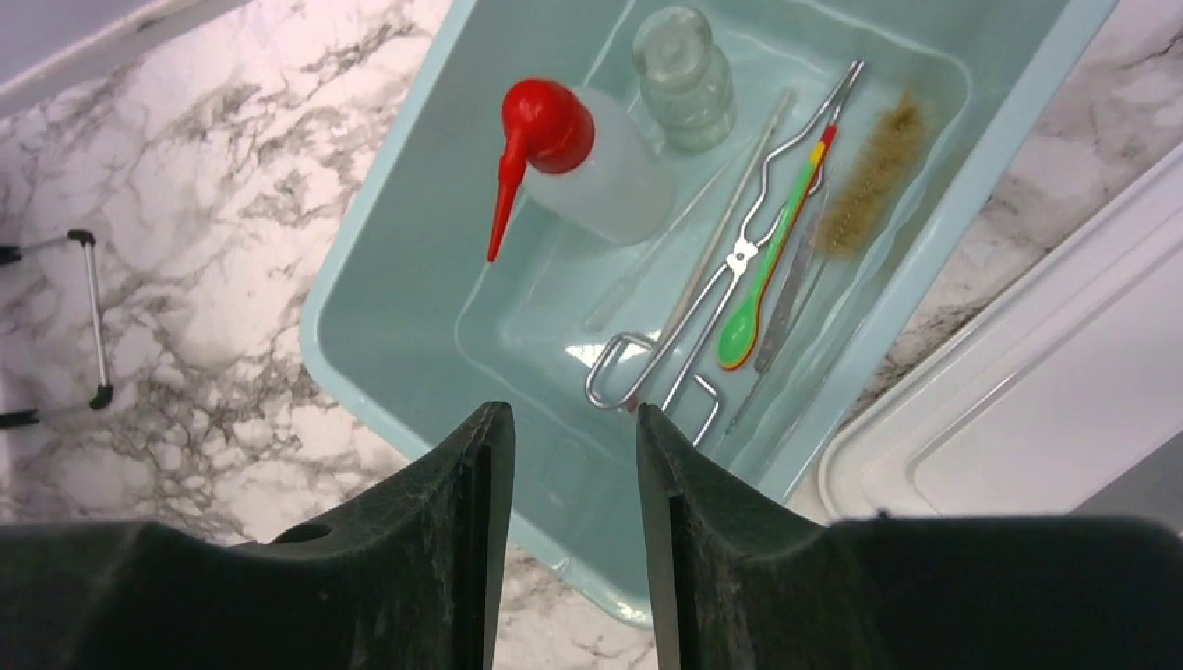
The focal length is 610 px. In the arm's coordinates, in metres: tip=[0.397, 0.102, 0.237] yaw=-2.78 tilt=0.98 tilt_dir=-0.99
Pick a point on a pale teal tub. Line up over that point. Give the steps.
Pale teal tub: at (437, 335)
Where the gripper would land: (706, 395)
Gap right in the picture ≈ -0.141 m
Gap up in the picture ≈ 0.036 m
Picture right, in the arm's axes = (cos(yaw), sin(yaw)) = (cos(-2.78), sin(-2.78)) = (-0.935, -0.354)
Picture up, in the arm's axes = (-sin(yaw), cos(yaw)) = (0.354, -0.935)
Move = gap right × picture right + gap up × picture up = -0.141 × (-0.935, -0.354) + 0.036 × (0.354, -0.935) = (0.145, 0.016) m
Target = tip + move = (0.397, 0.102) + (0.145, 0.016) = (0.542, 0.118) m
Length of the move = √(0.145² + 0.016²) = 0.146 m
Already lined up (within 0.02 m)? 0.146 ≥ 0.02, so no
